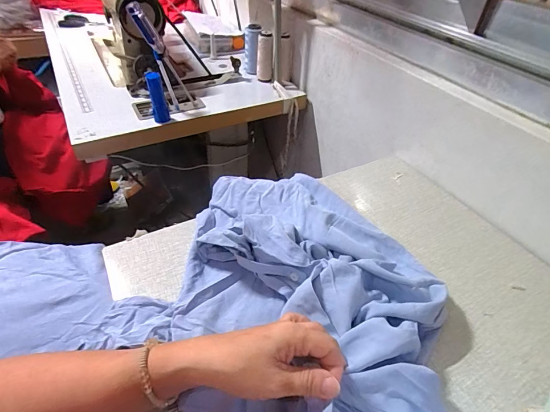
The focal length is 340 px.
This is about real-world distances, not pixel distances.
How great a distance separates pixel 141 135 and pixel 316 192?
39.5 centimetres

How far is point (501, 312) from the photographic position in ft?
1.378

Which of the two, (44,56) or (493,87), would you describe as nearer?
(493,87)

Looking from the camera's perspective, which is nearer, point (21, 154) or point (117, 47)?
point (117, 47)

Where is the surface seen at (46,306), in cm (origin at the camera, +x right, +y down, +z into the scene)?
(-34.7, 15.2, 52.4)

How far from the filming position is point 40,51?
4.401 ft

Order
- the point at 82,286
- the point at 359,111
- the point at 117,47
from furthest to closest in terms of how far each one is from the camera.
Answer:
the point at 117,47, the point at 359,111, the point at 82,286

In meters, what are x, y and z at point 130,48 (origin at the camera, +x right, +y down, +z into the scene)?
(-0.333, -0.365, 0.798)

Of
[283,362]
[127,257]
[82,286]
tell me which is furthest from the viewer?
[82,286]

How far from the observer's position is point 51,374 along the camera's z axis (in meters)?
0.288

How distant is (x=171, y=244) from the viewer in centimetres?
47.6

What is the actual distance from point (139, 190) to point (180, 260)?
1.254 metres

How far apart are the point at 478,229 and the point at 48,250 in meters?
0.742

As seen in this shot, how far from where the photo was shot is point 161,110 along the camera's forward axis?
2.416ft

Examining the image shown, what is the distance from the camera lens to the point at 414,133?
0.623 m

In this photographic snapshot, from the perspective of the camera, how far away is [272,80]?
896 millimetres

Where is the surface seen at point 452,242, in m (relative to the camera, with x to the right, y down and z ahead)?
(0.264, 0.054, 0.506)

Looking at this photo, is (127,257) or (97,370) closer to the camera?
(97,370)

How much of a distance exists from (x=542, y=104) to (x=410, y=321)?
36.2 cm

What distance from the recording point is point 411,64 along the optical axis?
61.3cm

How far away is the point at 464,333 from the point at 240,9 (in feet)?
3.383

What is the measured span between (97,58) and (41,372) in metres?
0.978

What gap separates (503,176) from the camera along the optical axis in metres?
0.503
